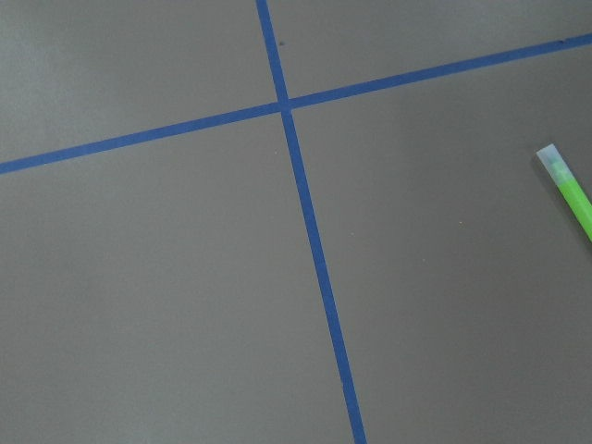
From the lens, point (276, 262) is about 15.5 in away.
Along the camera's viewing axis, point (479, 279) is 15.3 in out.
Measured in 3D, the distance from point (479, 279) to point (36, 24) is 19.2 in.
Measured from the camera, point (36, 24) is 16.5 in away.
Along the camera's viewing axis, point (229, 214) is 15.7 in out.
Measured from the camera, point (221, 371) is 15.2 in away.
